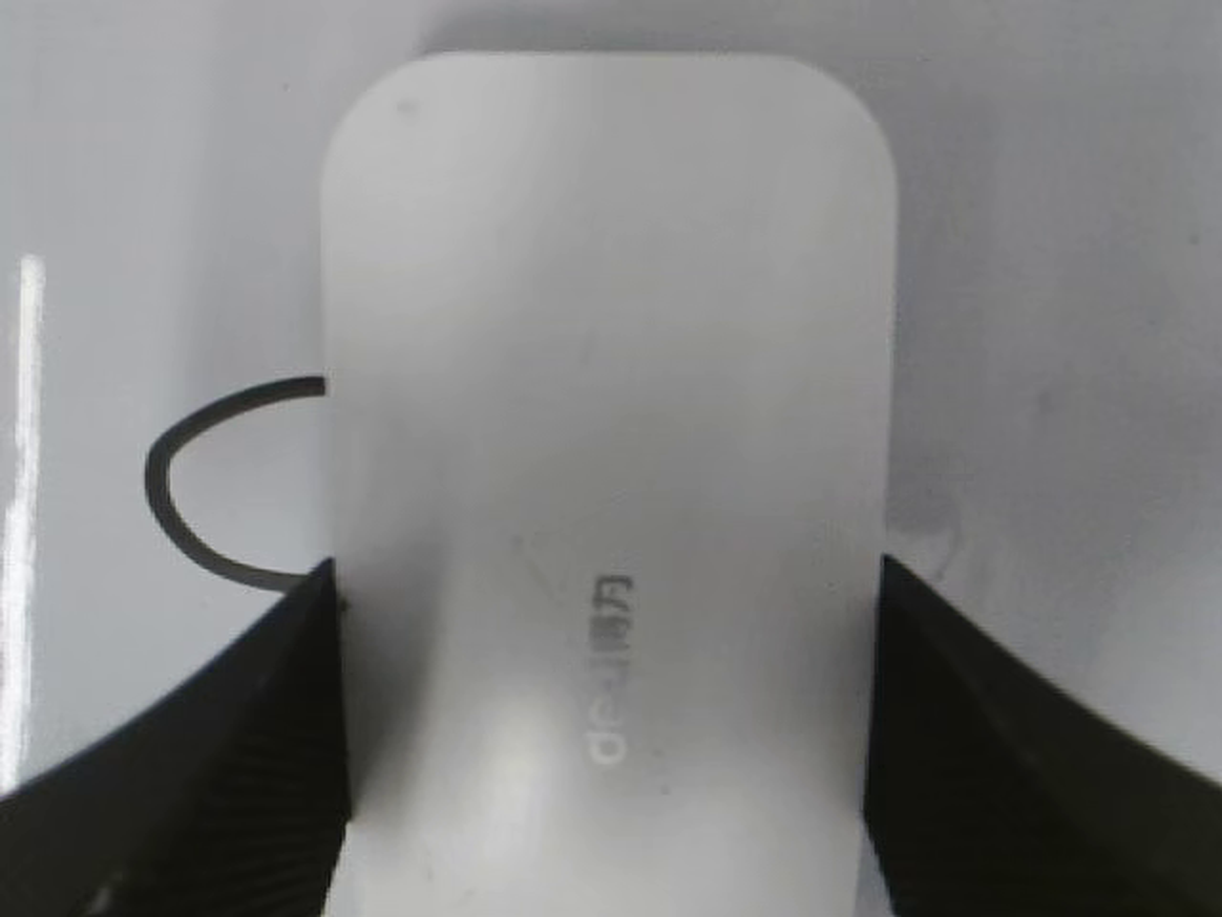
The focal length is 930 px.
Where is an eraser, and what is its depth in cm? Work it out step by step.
Pixel: (608, 518)
Edge pixels: (337, 485), (883, 485)
Size in pixels = 883 - 337 = 546 px
Real size ≈ 6.3 cm
Distance from the camera = focal length × real size / size in pixels = 930 × 6.3 / 546 = 10.7 cm
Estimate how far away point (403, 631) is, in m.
0.111
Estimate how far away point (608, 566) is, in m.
0.109
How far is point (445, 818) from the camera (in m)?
0.113
